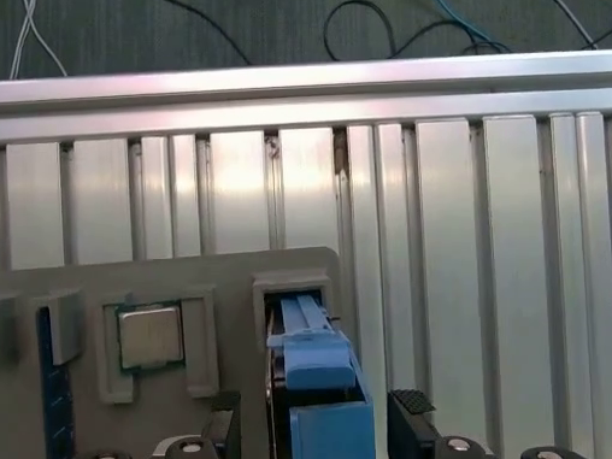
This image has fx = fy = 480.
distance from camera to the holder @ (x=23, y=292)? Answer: About 10.2 inches
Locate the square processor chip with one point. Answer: (x=148, y=336)
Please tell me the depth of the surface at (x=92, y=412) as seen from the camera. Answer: About 10.3 inches
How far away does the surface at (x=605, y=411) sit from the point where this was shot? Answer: About 11.2 inches
